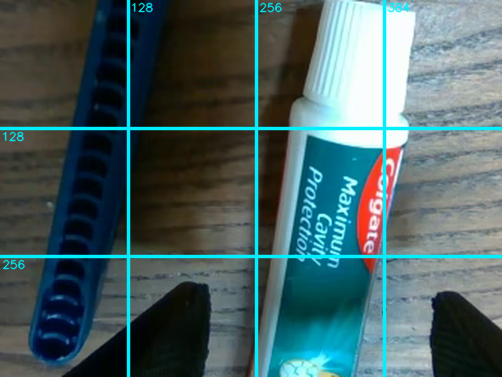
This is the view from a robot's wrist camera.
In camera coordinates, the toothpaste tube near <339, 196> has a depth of 8 cm.
